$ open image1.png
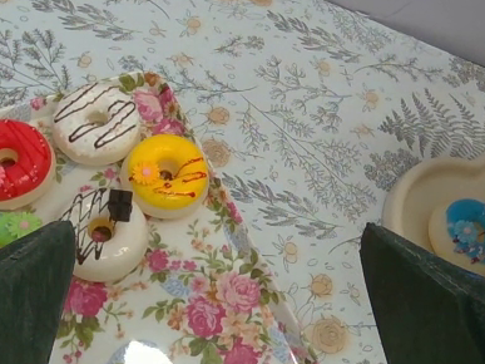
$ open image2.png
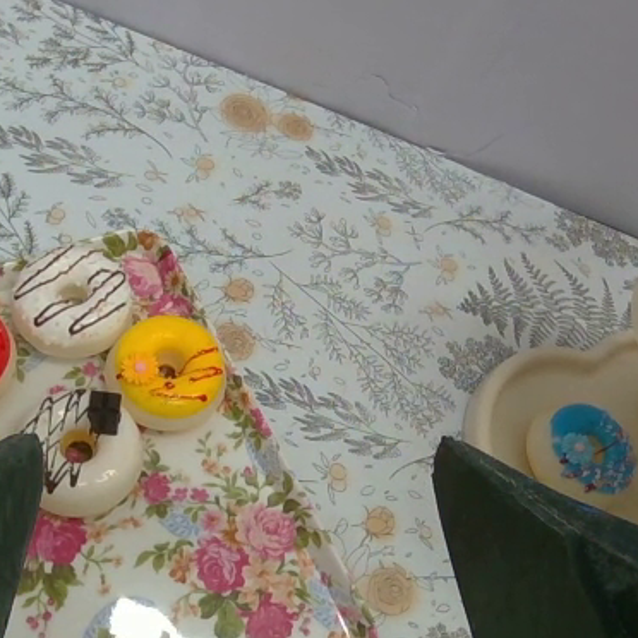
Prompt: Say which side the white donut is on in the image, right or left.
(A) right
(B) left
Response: (B) left

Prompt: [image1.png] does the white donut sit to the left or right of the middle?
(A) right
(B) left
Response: (B) left

